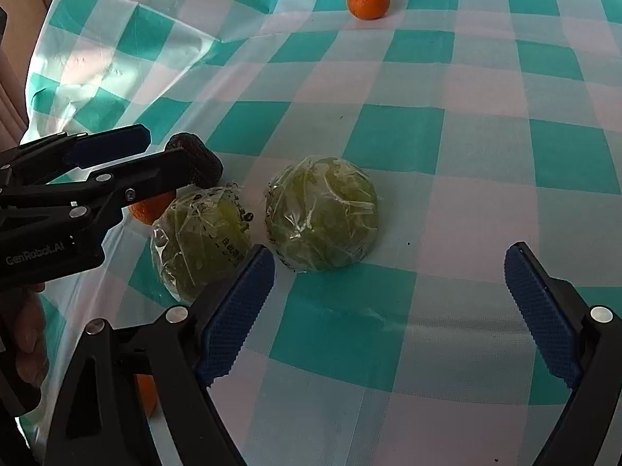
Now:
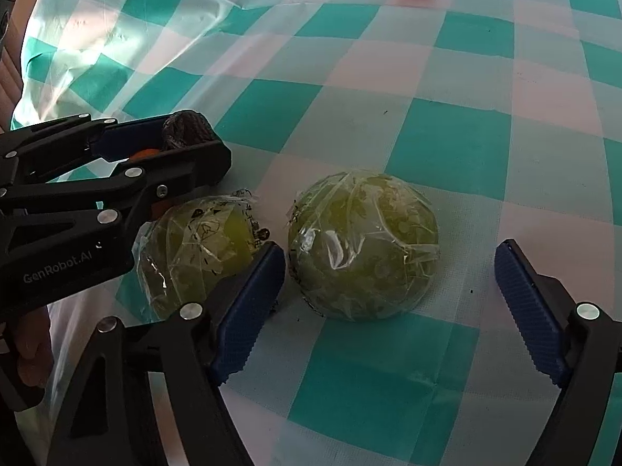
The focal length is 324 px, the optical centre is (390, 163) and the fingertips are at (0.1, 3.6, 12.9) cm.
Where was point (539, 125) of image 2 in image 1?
[470, 115]
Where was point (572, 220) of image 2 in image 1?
[497, 185]
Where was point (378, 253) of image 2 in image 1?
[326, 208]
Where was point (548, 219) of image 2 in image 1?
[475, 186]
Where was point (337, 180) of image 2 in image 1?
[298, 163]
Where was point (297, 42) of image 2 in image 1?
[270, 68]
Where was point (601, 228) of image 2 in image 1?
[525, 190]
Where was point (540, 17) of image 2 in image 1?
[480, 24]
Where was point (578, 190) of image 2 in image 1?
[503, 162]
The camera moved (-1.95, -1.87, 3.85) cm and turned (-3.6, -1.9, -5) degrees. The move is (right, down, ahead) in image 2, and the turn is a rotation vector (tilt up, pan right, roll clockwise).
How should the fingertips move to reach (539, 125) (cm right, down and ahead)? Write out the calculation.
Match in image 1: (470, 115)
Lens distortion: too large to triangulate
Depth by eye ≈ 16.1 cm
Right of the camera ≈ 8.0 cm
Down from the camera ≈ -2.0 cm
From the fingertips = (right, down, depth) - fingertips = (8.0, -2.0, 16.1) - (0.1, 3.6, 12.9) = (7.9, -5.6, 3.2) cm
Between the fingers? no
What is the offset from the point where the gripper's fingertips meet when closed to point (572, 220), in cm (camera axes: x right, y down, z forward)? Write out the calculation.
Match in image 1: (497, 185)
Lens distortion: too large to triangulate
Depth by eye ≈ 12.6 cm
Right of the camera ≈ 8.1 cm
Down from the camera ≈ 2.6 cm
From the fingertips = (right, down, depth) - fingertips = (8.1, 2.6, 12.6) - (0.1, 3.6, 12.9) = (8.0, -1.0, -0.3) cm
Between the fingers? no
